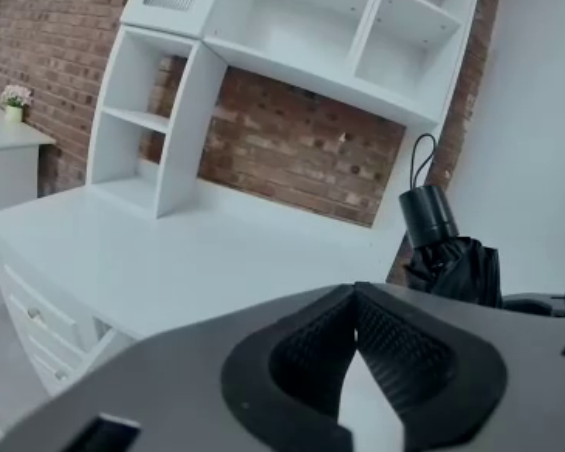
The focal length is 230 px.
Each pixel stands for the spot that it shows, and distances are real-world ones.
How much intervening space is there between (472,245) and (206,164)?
3.025 feet

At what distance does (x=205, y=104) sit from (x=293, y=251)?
53.8cm

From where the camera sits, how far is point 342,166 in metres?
0.860

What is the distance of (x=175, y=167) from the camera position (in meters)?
0.682

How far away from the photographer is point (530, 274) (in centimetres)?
45.3

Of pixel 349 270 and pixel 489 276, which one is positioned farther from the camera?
pixel 349 270

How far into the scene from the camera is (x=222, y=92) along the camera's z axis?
80.0 centimetres

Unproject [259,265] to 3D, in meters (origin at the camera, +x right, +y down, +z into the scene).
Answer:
(-0.060, 0.102, 0.637)

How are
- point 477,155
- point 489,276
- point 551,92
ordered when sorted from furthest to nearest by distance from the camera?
point 477,155 > point 551,92 > point 489,276

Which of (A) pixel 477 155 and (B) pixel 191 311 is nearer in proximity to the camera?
(B) pixel 191 311

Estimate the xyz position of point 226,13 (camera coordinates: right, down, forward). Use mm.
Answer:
(-203, -583, 507)

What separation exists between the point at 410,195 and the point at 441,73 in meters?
0.623

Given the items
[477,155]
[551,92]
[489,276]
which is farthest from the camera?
[477,155]

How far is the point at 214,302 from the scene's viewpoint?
1.582 feet

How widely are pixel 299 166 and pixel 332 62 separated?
404mm

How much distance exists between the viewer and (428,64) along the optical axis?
55.5cm

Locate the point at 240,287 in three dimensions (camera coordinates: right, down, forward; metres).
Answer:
(-0.093, 0.135, 0.544)

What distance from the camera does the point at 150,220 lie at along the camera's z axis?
65.9 cm

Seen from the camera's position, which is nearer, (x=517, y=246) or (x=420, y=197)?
(x=420, y=197)

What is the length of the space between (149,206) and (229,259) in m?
0.302

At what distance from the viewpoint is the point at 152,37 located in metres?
0.521

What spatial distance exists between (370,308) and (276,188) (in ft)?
2.767

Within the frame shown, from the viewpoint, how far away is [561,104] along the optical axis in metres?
0.307
